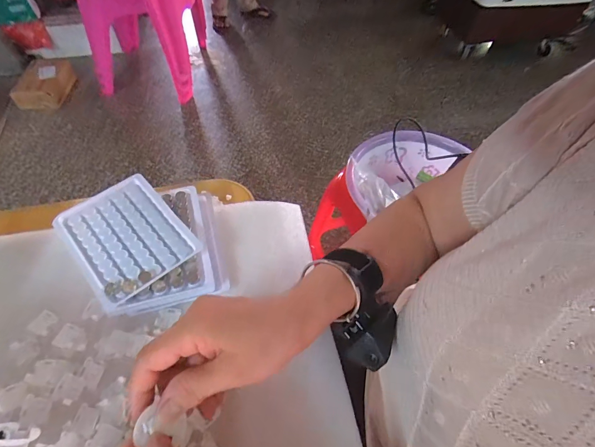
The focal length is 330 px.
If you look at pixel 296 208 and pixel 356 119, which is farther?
pixel 356 119

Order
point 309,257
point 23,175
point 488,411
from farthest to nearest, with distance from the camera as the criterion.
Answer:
1. point 23,175
2. point 309,257
3. point 488,411

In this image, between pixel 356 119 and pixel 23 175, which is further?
pixel 356 119

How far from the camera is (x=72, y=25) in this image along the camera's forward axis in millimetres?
1826

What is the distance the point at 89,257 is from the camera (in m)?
0.319

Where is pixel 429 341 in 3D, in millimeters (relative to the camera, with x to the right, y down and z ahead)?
(96, 85, 243)

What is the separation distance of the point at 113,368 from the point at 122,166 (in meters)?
1.343

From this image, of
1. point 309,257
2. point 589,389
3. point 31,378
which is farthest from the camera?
point 309,257

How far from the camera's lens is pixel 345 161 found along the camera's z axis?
151.4cm

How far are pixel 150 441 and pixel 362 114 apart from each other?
1.724 meters

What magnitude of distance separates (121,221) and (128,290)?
0.266 ft

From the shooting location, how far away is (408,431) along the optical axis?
10.74 inches

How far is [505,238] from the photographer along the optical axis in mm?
225

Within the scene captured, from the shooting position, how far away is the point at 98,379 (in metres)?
0.284

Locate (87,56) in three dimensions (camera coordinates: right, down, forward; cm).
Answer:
(-123.2, -98.3, 196.3)

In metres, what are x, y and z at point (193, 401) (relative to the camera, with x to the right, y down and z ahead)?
(-0.067, 0.114, 0.215)

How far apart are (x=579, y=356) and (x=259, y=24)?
8.934ft

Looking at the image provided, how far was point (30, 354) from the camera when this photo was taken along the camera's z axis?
29.6 cm

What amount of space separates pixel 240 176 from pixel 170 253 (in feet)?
3.686

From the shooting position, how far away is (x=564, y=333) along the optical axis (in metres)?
0.178

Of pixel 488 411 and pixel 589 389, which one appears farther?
pixel 488 411

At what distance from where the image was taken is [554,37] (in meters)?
2.170

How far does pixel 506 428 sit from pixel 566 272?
0.096 meters
